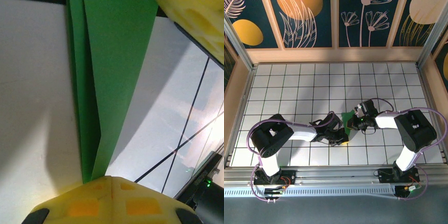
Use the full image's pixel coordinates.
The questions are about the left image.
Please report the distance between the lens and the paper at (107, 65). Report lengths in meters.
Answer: 0.07 meters
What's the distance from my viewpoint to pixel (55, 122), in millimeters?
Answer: 62 millimeters
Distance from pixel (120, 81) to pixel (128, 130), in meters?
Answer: 0.03 meters
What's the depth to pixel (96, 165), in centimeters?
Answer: 8 centimeters
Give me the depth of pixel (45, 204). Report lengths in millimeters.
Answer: 66 millimeters
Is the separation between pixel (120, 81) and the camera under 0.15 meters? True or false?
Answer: true
